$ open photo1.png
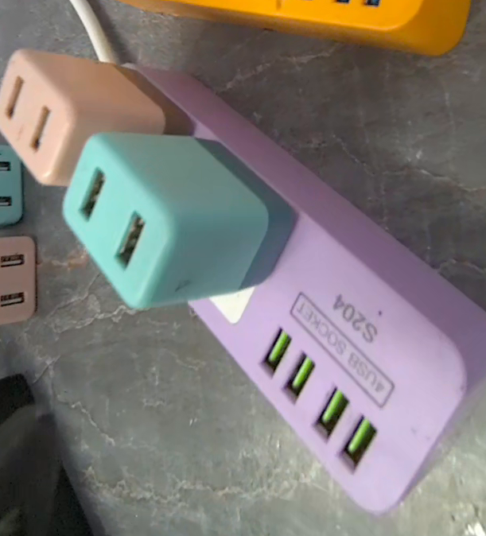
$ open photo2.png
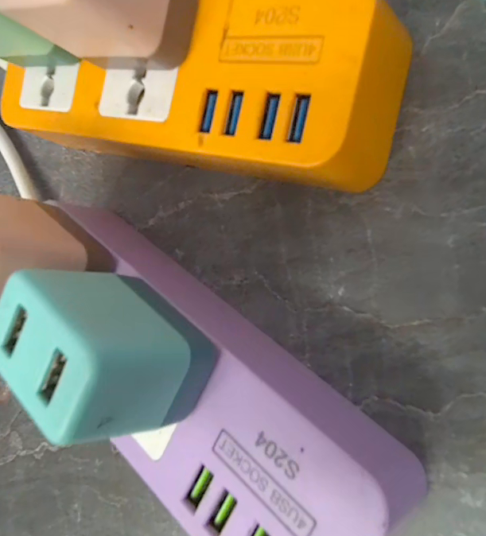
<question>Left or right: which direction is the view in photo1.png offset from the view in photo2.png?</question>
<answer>left</answer>
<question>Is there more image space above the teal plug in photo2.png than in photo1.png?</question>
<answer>yes</answer>
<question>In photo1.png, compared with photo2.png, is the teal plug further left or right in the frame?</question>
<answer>right</answer>
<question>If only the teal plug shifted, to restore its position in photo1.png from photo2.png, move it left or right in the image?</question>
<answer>right</answer>
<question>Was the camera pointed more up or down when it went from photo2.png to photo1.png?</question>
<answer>down</answer>
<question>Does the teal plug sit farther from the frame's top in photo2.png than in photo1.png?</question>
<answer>yes</answer>
